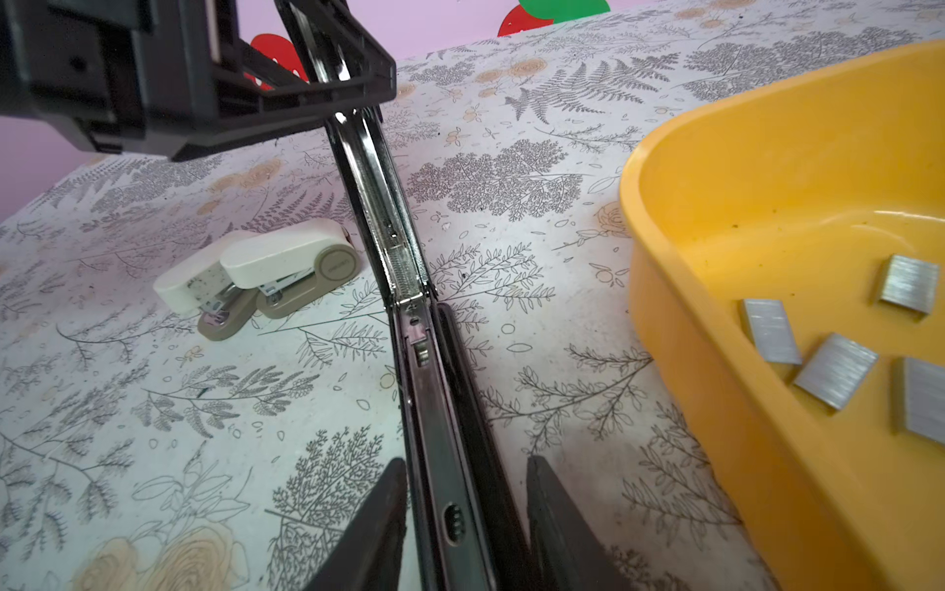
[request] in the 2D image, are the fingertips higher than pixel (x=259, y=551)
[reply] Yes
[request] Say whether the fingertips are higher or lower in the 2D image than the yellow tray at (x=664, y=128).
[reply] Lower
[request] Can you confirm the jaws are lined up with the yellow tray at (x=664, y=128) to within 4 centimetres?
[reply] No
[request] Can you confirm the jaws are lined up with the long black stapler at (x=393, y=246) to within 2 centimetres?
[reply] No
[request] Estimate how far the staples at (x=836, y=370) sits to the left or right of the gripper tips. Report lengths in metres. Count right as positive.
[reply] 0.127
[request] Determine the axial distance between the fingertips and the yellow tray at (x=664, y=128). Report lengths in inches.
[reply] 2.6
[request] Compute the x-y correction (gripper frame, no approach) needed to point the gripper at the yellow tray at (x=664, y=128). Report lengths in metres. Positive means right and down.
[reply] (0.072, -0.082)
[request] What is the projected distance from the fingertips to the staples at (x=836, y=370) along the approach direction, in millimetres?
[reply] 26
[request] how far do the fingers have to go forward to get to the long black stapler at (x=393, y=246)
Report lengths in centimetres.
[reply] 9.0
